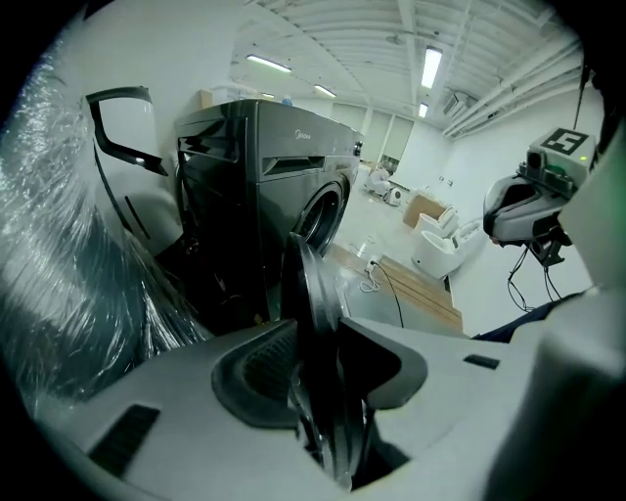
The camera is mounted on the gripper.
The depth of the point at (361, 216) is 2.47 m.
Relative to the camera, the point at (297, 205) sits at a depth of 0.36 m.
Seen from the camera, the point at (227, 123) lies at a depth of 0.18 m.
